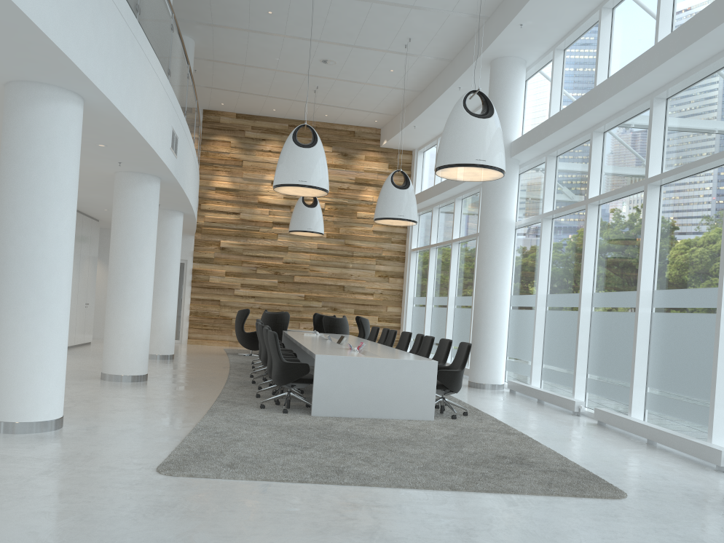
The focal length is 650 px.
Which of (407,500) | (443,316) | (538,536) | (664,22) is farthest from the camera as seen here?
(443,316)

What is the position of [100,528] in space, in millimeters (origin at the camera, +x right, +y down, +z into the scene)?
(-1431, 1409, 3448)

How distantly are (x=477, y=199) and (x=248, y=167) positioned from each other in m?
7.11

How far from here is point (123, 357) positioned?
9430 mm

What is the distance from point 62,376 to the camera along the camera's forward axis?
19.5 ft

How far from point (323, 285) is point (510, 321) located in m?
7.43

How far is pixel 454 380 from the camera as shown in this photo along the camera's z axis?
8074 millimetres

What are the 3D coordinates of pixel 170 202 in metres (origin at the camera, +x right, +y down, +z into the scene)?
(-3.65, -1.31, 12.42)

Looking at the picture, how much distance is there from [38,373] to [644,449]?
242 inches

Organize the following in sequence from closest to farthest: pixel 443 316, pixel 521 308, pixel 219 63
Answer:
pixel 521 308 < pixel 219 63 < pixel 443 316

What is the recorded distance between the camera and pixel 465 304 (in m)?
15.2

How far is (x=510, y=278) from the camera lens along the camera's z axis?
476 inches

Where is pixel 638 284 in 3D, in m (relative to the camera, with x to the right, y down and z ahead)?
(3.49, 0.17, 8.19)

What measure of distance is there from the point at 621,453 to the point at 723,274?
2091mm

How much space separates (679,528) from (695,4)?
6.39 m

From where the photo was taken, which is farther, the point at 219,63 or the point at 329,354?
the point at 219,63

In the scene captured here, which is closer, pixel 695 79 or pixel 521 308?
pixel 695 79

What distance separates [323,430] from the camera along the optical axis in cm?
664

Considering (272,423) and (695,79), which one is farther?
(695,79)

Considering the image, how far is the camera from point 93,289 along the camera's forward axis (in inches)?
629

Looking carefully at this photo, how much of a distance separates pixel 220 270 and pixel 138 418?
12.0 metres

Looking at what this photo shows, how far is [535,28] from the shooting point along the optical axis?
10999mm

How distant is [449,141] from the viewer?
7.95 m
